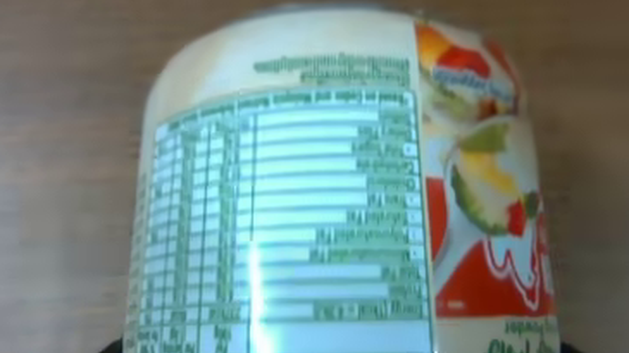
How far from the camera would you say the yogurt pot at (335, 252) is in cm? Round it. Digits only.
7
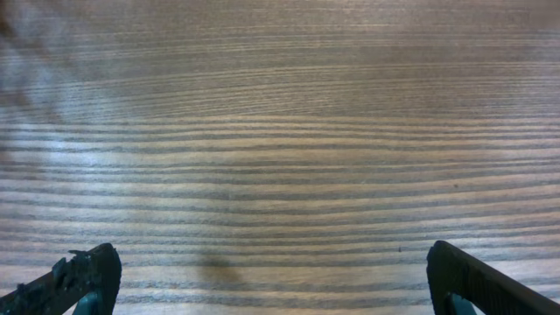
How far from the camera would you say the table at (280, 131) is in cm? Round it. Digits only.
18
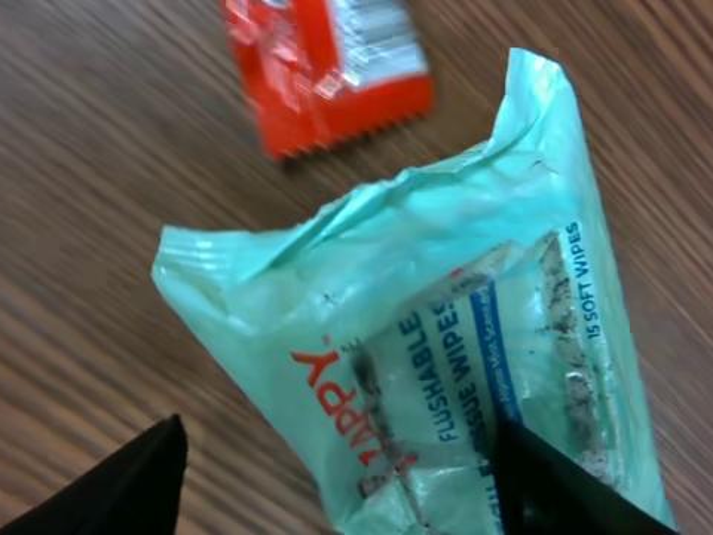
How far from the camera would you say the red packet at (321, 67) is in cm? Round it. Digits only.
9
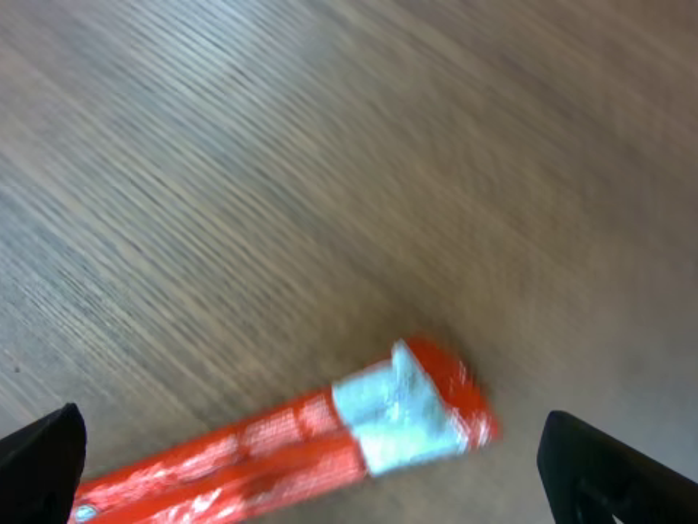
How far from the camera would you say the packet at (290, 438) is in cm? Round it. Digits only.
14
